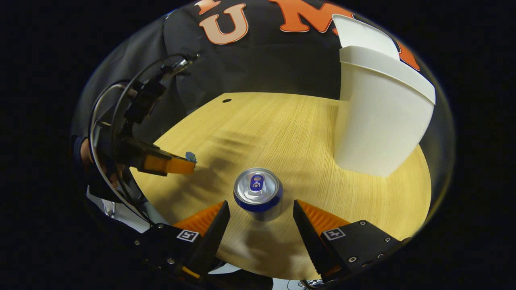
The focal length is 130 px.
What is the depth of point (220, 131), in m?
0.43
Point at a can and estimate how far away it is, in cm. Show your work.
Position in the image: (259, 186)
Edge pixels: (233, 191), (282, 196)
Span in the image = sqrt((282 - 233)**2 + (196 - 191)**2) = 49 px
Actual span ~ 5.7 cm
Distance = focal length * actual span / span in the image = 130 * 5.7 / 49 = 15.1 cm
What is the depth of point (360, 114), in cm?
14.5
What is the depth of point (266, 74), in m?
0.50
